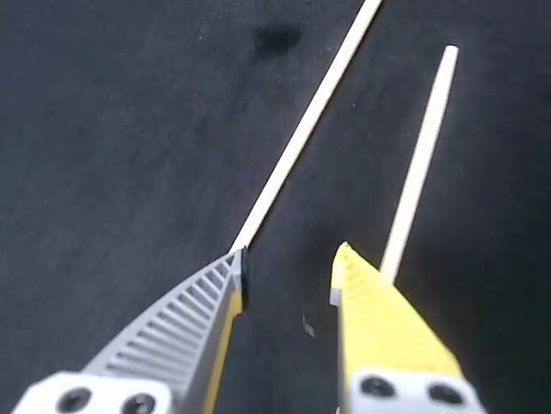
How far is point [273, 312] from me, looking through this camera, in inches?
6 inches
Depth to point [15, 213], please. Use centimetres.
18 centimetres
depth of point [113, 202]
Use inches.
7 inches
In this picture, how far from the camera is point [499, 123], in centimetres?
15 centimetres
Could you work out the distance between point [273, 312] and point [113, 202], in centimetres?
8 centimetres
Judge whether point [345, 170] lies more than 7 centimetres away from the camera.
Yes
